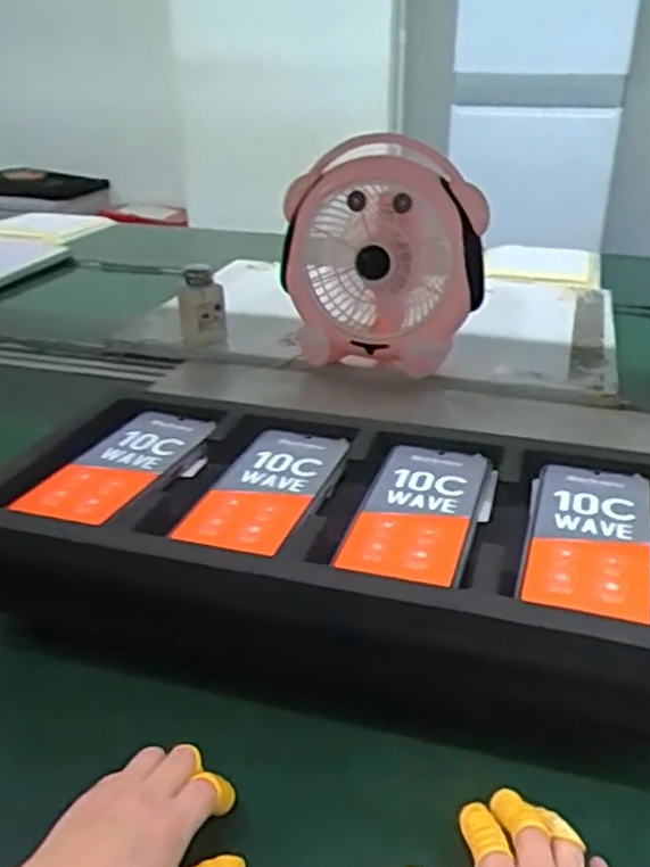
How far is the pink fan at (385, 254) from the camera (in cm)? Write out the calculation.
Edges: (394, 133), (394, 368)
True span parallel to the image plane ≈ 29.7 cm
Apparent span = 368 − 133 = 235 px
Focal length ≈ 760 px
Depth = focal length × true span ÷ apparent span = 760 × 29.7 ÷ 235 = 96.1 cm
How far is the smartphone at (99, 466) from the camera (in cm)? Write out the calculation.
Edges: (8, 507), (216, 424)
True span parallel to the image plane ≈ 17.0 cm
Apparent span = √((216 − 8)² + (507 − 424)²) = 224 px
Depth = focal length × true span ÷ apparent span = 760 × 17.0 ÷ 224 = 57.7 cm
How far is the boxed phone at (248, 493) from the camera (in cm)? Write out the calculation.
Edges: (170, 536), (348, 443)
True span parallel to the image plane ≈ 14.7 cm
Apparent span = √((348 − 170)² + (536 − 443)²) = 201 px
Depth = focal length × true span ÷ apparent span = 760 × 14.7 ÷ 201 = 55.6 cm
